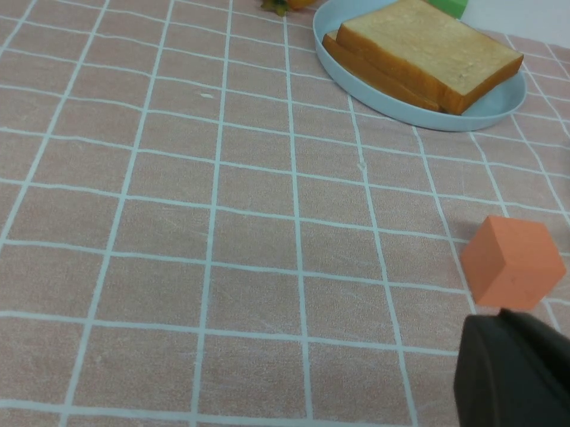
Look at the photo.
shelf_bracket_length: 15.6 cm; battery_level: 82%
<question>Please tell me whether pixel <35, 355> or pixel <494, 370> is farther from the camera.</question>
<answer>Pixel <35, 355></answer>
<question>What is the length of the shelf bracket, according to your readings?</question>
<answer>15.6 cm</answer>
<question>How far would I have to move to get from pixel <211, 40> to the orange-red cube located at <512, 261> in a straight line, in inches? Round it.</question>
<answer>13 inches</answer>
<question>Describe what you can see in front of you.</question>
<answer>I see a tabletop with a brownish-pink surface crossed by a grid of pale lines. Near the top is a light blue plate holding what look like slices of bread, with parts of a green object and a yellow-orange object at the top edge. An orange-red block sits on the right, just above a dark part of the gripper in the lower right corner.</answer>
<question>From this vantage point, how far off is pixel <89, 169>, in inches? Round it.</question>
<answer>13 inches</answer>
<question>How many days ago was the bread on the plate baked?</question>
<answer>I can't tell from the photo when it was baked.</answer>
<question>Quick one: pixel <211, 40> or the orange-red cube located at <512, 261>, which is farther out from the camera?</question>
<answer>Pixel <211, 40></answer>
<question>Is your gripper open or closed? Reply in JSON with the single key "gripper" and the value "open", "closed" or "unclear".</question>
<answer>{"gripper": "unclear"}</answer>
